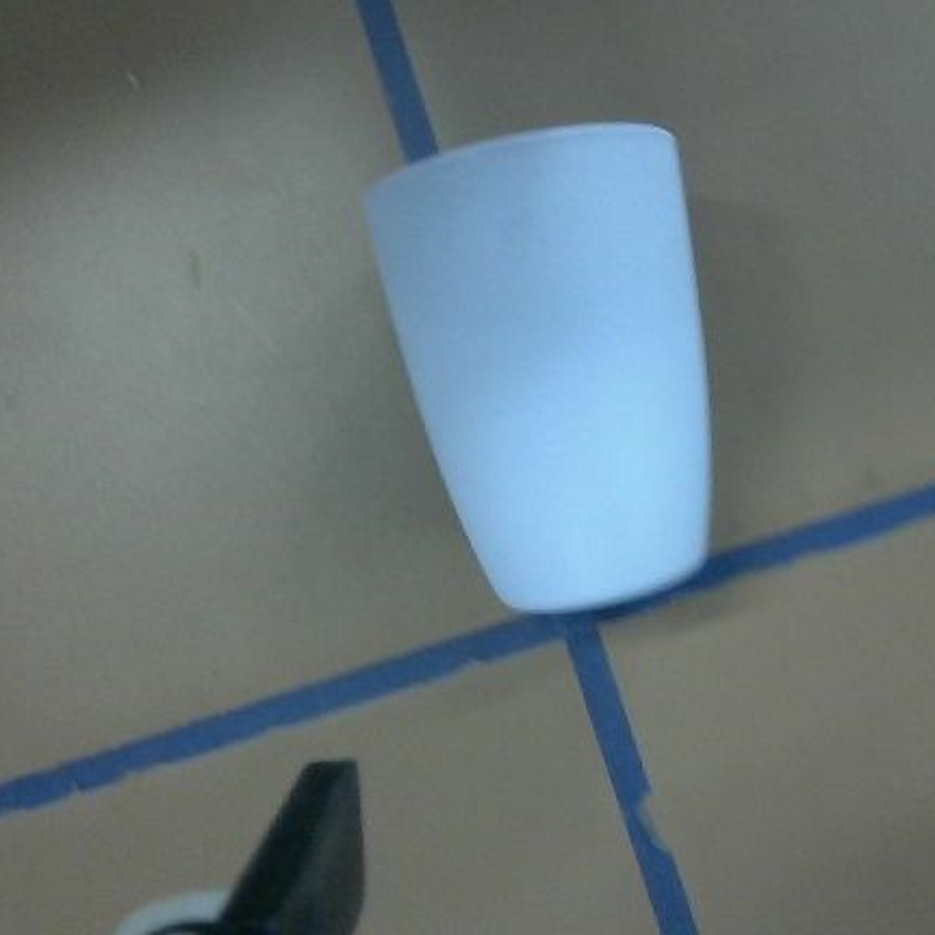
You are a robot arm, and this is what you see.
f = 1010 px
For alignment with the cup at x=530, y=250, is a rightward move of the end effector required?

No

